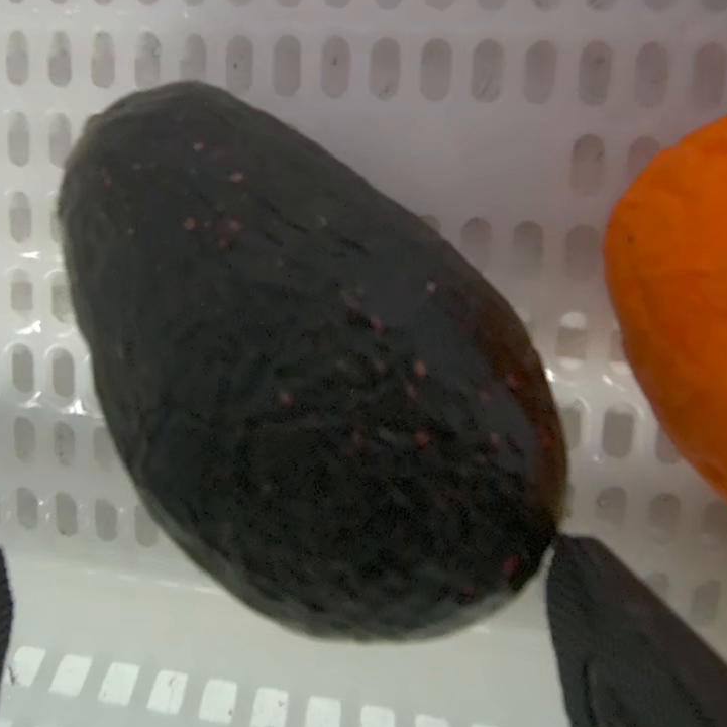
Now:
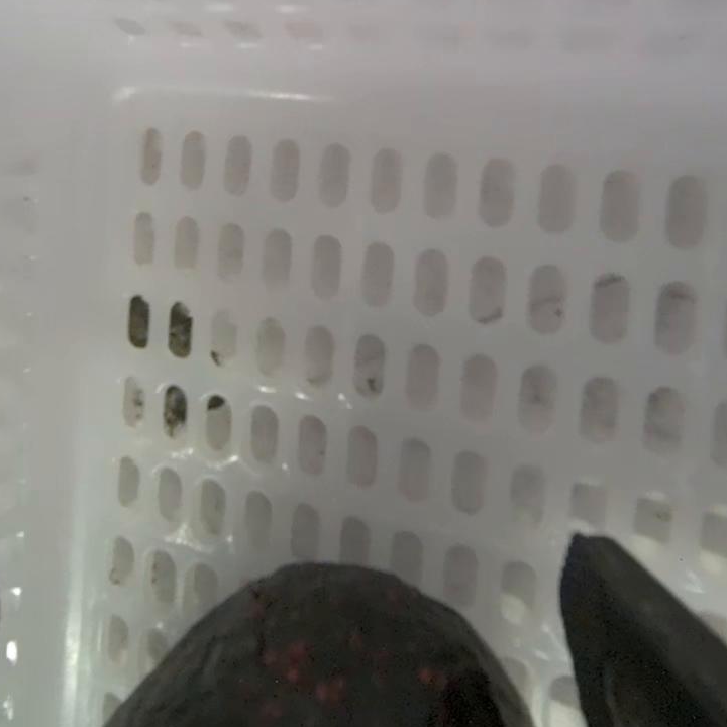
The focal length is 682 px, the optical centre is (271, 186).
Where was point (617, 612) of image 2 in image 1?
on the gripper
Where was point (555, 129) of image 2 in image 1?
out of view
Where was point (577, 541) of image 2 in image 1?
on the gripper
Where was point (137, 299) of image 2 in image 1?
out of view
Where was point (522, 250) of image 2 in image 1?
out of view
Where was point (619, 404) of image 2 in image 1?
out of view
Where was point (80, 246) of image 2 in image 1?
out of view
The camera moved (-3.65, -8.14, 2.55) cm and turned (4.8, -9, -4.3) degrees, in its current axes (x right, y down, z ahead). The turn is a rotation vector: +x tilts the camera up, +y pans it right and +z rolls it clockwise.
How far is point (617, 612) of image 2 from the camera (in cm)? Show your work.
Match in image 1: it moves with the camera, so can't triangulate
Depth by eye ~ 8.1 cm
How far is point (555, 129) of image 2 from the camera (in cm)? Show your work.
Match in image 1: out of view, so can't triangulate
Depth by eye ~ 11.7 cm
